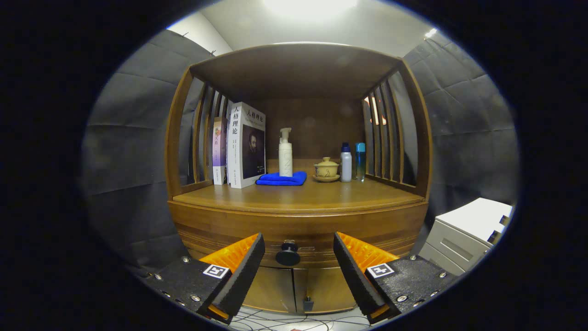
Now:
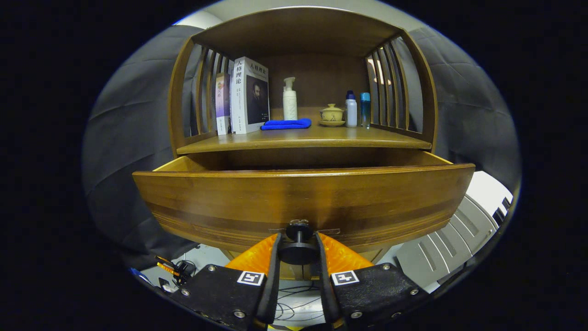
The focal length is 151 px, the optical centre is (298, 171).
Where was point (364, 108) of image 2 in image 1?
[359, 159]
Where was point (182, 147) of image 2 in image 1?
[178, 196]
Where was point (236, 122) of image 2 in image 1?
[231, 175]
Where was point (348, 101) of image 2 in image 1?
[343, 154]
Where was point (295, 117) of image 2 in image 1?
[290, 173]
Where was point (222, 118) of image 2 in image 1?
[218, 168]
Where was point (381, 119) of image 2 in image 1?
[375, 169]
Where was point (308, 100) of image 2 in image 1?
[303, 152]
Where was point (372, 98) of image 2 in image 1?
[367, 146]
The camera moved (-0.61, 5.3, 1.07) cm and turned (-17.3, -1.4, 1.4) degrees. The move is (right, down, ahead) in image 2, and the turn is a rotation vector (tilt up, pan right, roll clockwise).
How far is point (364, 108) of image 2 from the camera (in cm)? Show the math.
Same point in image 1: (359, 159)
Lens distortion: too large to triangulate
Depth by eye ≈ 42.8 cm
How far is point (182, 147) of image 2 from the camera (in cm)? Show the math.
Same point in image 1: (178, 196)
Lens distortion: too large to triangulate
Depth by eye ≈ 25.7 cm
